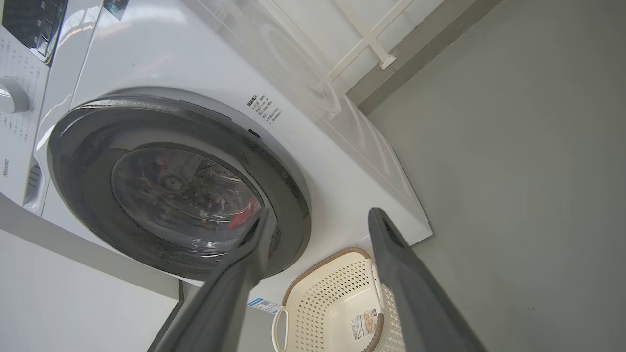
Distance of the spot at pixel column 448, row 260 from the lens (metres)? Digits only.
0.498
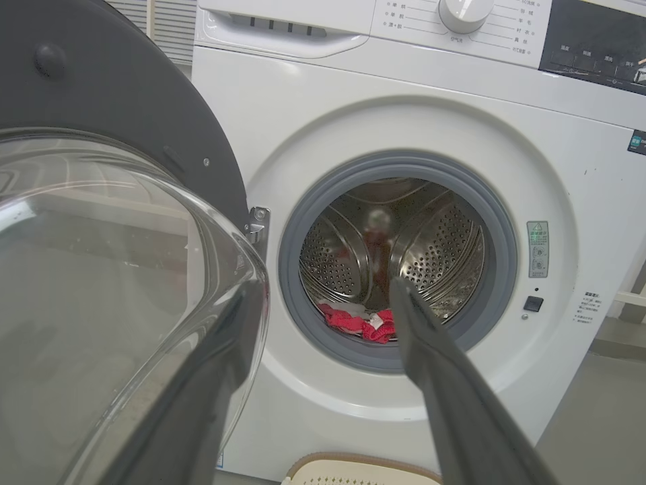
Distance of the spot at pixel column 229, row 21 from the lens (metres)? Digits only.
0.375
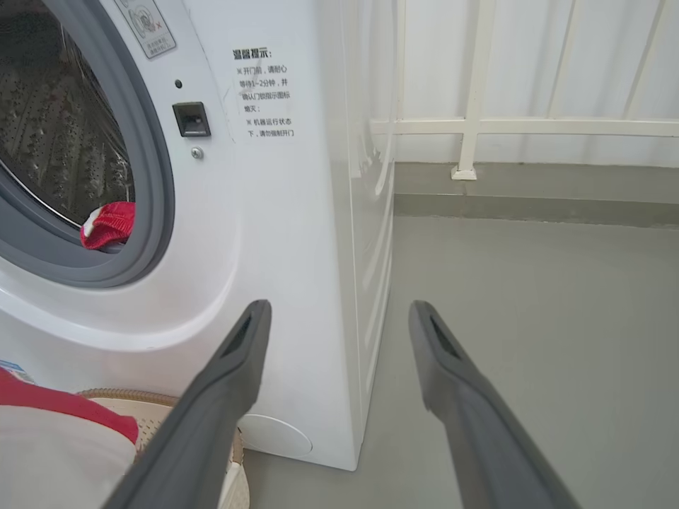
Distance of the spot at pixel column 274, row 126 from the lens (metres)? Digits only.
0.193
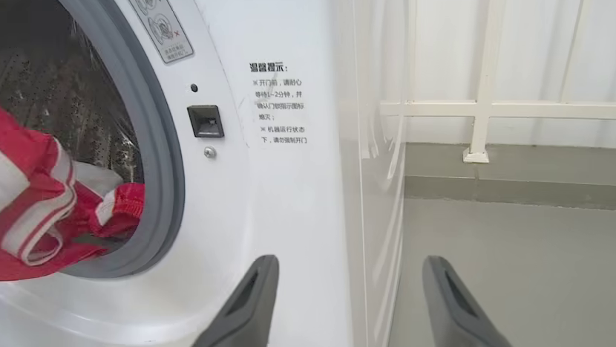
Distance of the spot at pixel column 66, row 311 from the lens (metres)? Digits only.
0.430
